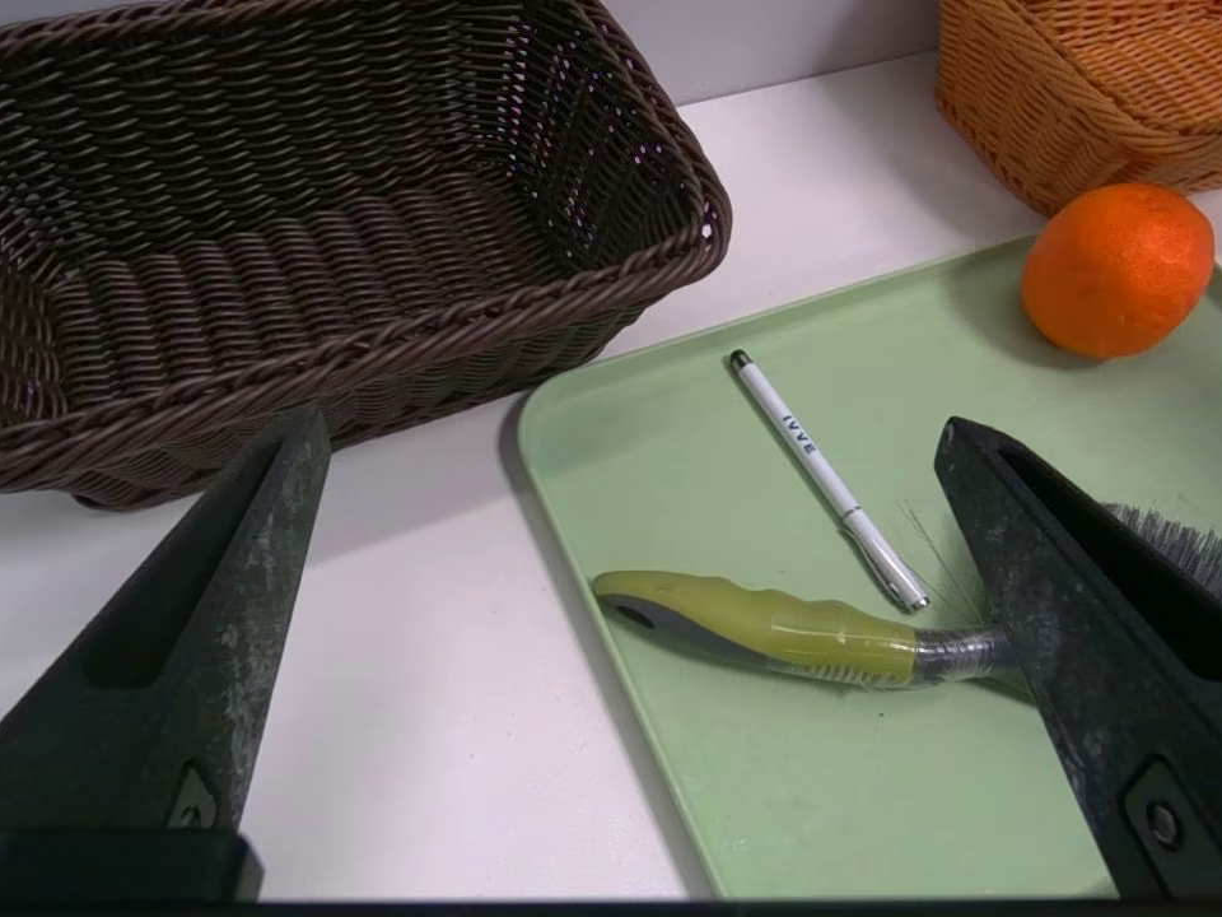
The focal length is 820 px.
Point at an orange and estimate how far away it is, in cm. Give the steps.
Pixel: (1119, 266)
Endpoints: (1060, 210), (1177, 327)
Size in the image = √((1177 - 1060)² + (327 - 210)²) = 165 px
True size ≈ 7.2 cm
Distance = focal length · true size / size in the image = 820 · 7.2 / 165 = 35.8 cm
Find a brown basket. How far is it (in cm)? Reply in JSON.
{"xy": [262, 229], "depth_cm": 40.1}
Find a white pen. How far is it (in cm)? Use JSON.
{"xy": [826, 478], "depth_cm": 34.9}
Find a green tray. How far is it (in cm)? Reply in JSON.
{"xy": [773, 790], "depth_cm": 29.1}
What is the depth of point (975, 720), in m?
0.308
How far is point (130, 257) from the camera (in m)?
0.388
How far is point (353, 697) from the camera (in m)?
0.301
